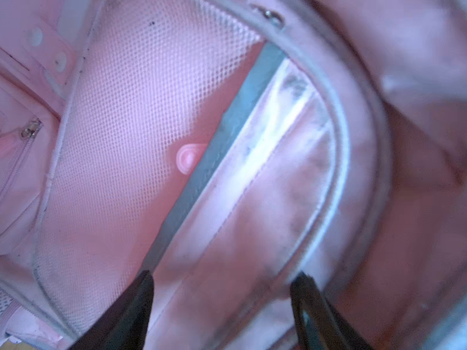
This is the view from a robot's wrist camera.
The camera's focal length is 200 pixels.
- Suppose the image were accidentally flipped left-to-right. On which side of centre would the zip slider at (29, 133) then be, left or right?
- Right
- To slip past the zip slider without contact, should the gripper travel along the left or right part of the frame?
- Right
